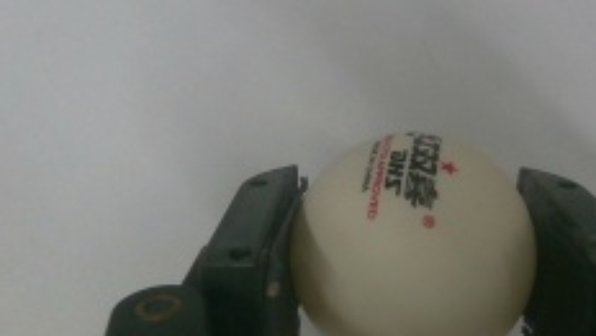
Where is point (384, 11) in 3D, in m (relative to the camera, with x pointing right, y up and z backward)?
(0.025, 0.045, -0.160)

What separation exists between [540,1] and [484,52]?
2.4cm

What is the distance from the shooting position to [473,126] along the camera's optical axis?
0.15 meters

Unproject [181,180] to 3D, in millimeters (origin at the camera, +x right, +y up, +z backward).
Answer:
(-31, -4, -152)

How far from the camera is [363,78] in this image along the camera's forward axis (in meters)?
0.16

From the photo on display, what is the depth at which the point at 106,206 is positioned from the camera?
15.2 cm

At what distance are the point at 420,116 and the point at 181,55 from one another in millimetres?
68

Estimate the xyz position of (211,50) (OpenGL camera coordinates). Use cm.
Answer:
(-2.4, 3.3, -16.0)

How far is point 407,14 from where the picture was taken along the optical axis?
0.16 m

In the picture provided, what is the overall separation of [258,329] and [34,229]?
101 mm

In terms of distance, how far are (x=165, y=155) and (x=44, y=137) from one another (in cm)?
3.3

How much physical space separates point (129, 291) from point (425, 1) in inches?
4.47

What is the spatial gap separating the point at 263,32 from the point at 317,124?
31mm

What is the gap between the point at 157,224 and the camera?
5.92 inches

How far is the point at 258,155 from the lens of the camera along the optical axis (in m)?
0.15

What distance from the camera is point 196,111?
156mm

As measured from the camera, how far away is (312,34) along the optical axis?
15.9 cm

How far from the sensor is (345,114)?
154 millimetres
